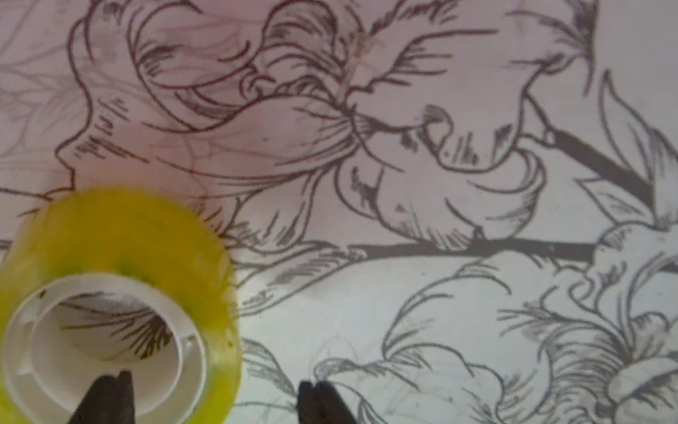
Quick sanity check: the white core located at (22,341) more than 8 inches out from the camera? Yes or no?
No.
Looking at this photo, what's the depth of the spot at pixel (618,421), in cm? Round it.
14 centimeters.
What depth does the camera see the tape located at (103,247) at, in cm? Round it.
8 centimeters.
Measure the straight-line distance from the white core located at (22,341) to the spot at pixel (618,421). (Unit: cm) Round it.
13 centimeters.
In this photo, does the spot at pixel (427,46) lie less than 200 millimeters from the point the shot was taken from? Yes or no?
Yes.
